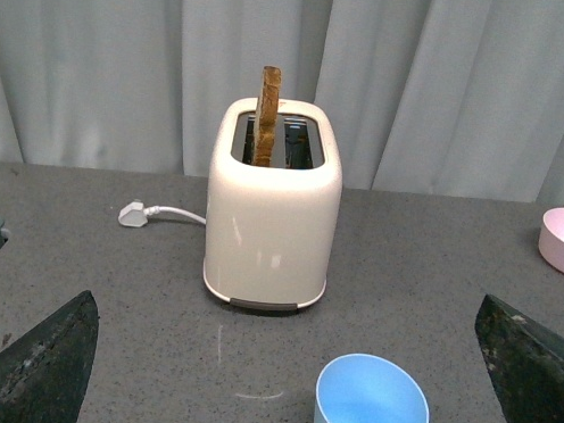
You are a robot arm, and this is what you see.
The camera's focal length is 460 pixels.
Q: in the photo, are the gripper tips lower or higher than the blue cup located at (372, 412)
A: higher
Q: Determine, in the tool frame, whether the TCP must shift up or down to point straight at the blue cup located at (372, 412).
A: down
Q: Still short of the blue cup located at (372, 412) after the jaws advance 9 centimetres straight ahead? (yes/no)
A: yes
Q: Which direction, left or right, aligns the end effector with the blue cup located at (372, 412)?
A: right
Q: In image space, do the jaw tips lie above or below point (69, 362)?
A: above
